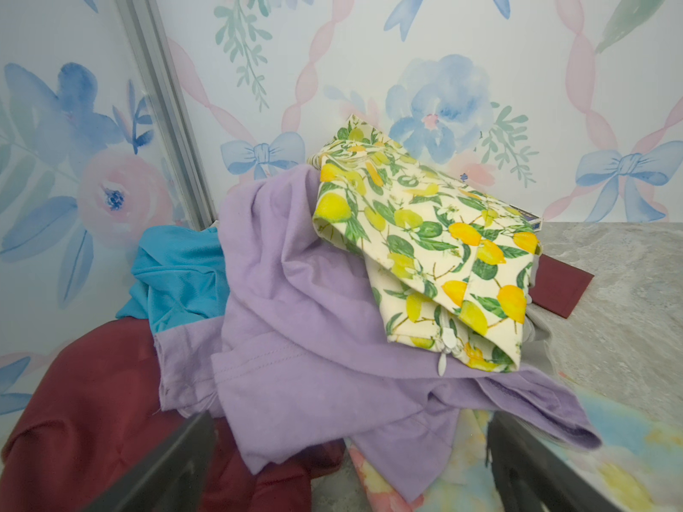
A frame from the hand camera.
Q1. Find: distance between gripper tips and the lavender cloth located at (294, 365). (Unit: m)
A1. around 0.087 meters

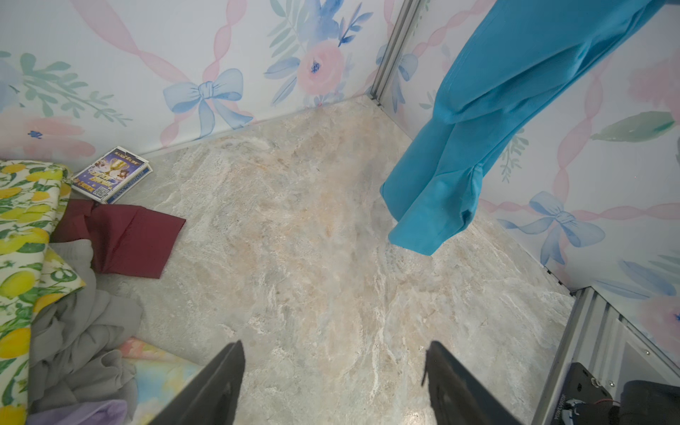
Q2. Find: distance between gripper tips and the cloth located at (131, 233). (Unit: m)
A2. around 0.388 meters

